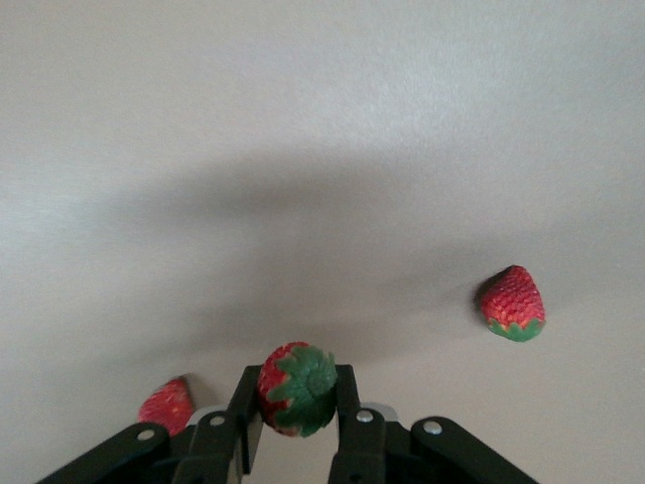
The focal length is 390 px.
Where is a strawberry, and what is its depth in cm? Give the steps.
Position in the image: (297, 387)
Edge pixels: (297, 342), (297, 436)
Apparent span = 436 - 342 = 94 px
Real span: about 3.3 cm
Depth = focal length * real span / apparent span = 390 * 3.3 / 94 = 13.7 cm
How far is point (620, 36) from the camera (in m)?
0.18
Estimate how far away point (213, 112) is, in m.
0.20
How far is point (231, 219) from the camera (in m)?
0.22
